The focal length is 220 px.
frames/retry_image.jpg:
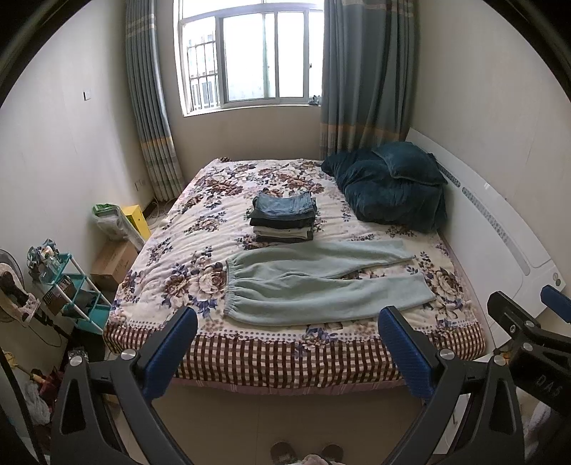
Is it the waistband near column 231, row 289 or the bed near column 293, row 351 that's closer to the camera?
the bed
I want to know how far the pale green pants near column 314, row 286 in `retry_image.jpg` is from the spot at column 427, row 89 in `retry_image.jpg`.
1.839 m
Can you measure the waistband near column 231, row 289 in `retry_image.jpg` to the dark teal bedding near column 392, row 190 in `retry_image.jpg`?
1.025 m
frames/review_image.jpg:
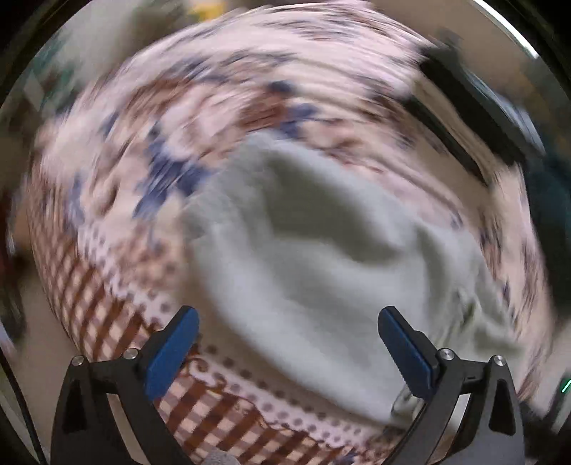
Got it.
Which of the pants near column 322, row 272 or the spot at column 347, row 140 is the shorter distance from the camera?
the pants near column 322, row 272
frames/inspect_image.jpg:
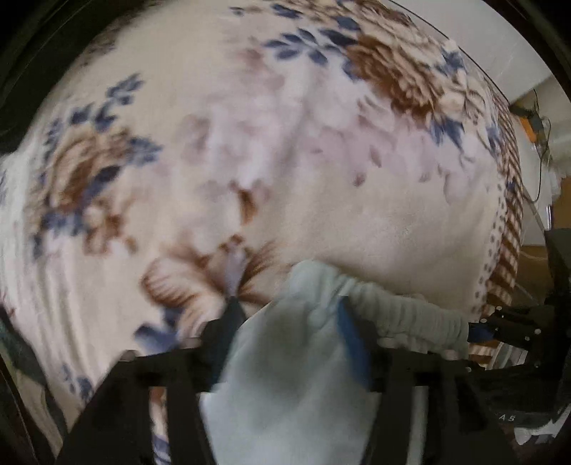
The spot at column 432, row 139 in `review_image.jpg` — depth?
0.335 m
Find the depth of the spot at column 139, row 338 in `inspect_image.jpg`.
0.158 m
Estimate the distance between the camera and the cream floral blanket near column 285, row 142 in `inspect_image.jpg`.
0.171 m
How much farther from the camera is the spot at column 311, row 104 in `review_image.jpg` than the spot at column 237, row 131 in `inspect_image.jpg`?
0.140 m
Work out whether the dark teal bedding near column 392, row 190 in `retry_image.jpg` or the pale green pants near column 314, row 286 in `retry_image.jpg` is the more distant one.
the dark teal bedding
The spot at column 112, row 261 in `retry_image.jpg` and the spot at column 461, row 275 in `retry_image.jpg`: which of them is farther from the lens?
the spot at column 112, row 261 in `retry_image.jpg`
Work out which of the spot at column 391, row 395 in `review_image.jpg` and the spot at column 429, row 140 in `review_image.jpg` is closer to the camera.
the spot at column 391, row 395 in `review_image.jpg`
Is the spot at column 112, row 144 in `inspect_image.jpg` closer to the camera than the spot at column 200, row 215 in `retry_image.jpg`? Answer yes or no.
yes
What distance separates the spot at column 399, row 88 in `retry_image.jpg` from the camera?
1.417 m
